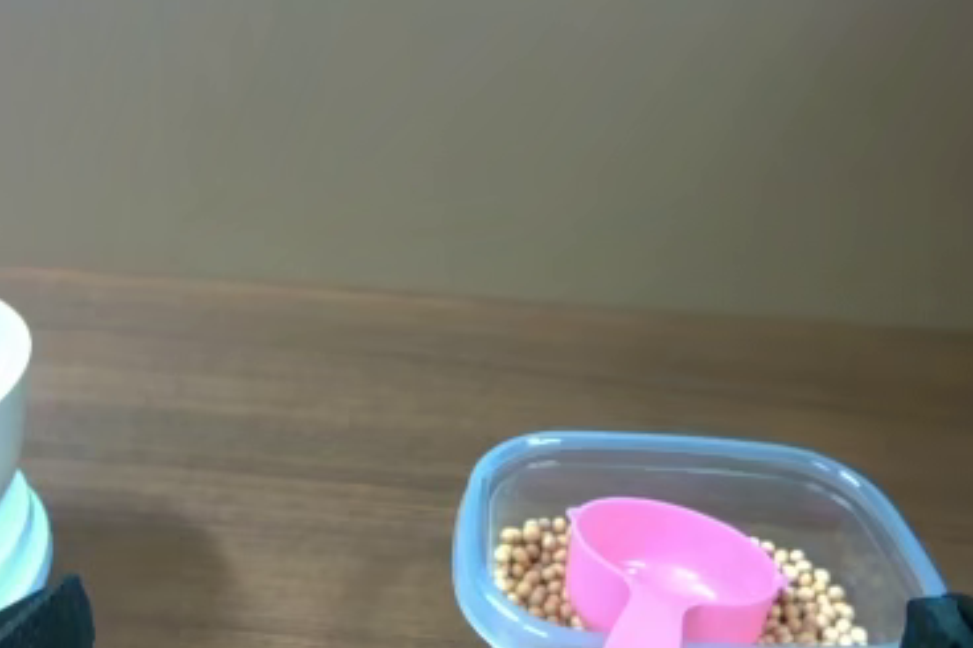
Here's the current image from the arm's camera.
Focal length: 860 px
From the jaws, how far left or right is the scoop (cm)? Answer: That's 7.3 cm to the right.
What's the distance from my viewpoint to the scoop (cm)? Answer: Close to 31.6 cm.
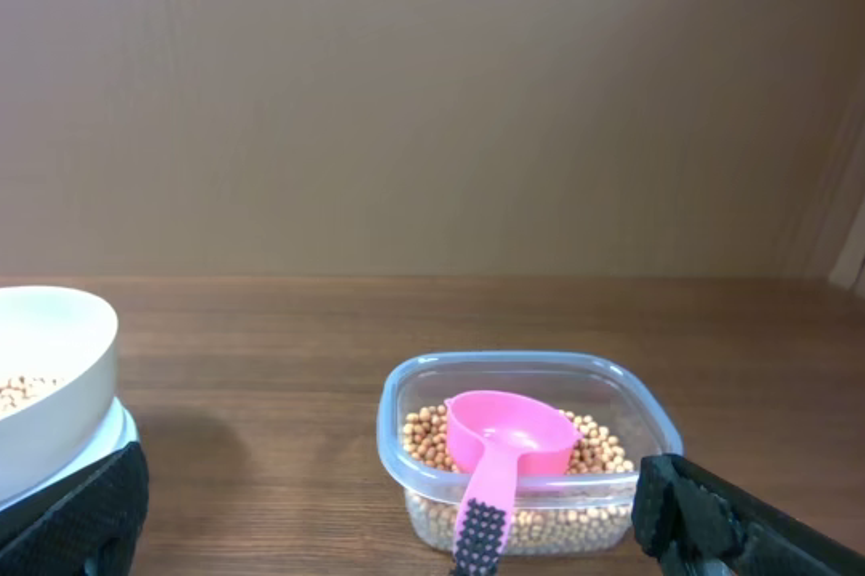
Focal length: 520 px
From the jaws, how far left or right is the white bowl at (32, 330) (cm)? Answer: That's 25.8 cm to the left.
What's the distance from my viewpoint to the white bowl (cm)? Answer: Close to 35.9 cm.
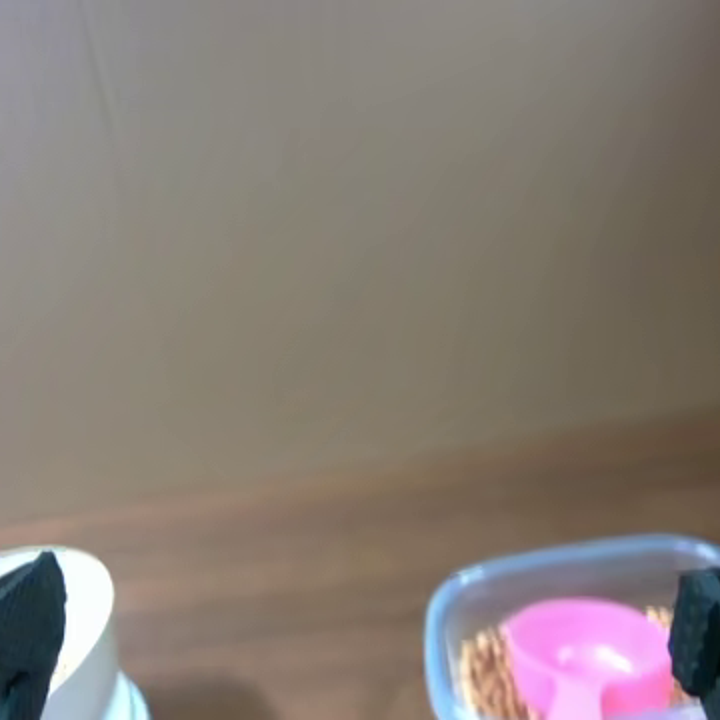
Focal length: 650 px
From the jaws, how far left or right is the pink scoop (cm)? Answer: That's 10.3 cm to the right.
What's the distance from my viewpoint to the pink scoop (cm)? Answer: Close to 32.1 cm.
